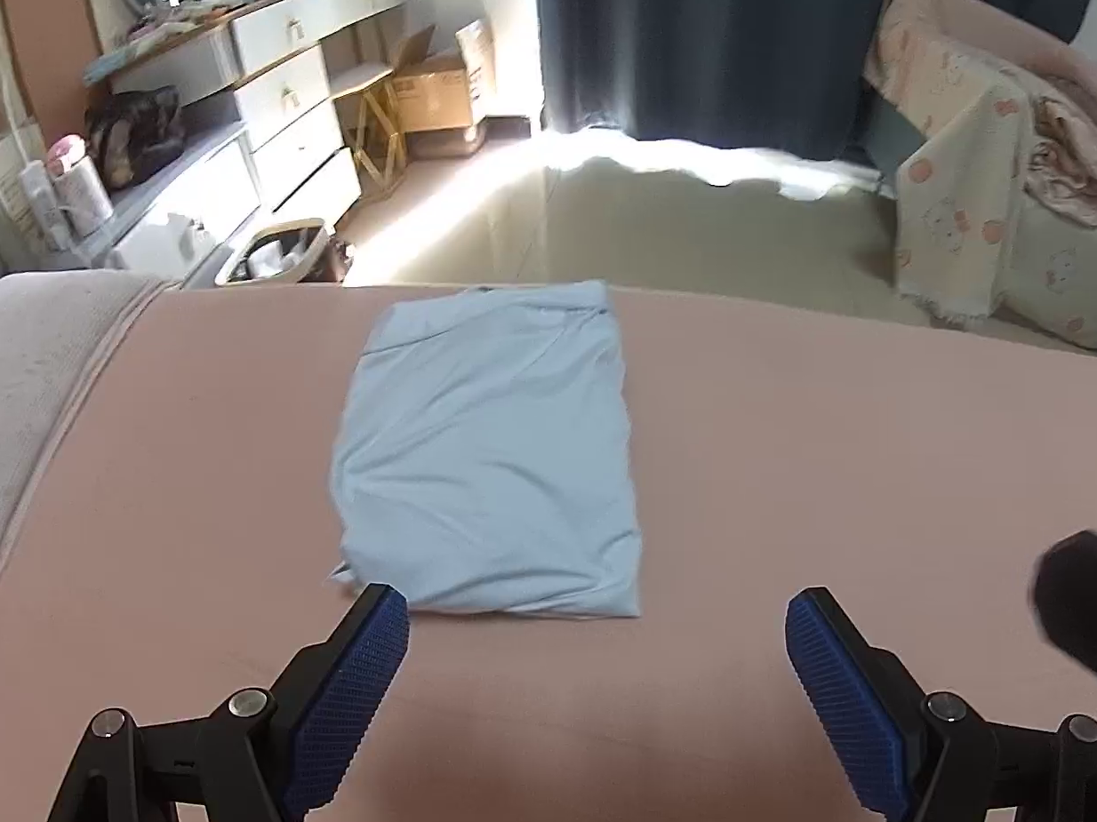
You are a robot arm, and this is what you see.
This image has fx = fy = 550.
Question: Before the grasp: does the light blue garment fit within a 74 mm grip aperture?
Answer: no

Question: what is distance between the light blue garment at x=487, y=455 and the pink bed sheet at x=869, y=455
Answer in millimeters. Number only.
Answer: 260

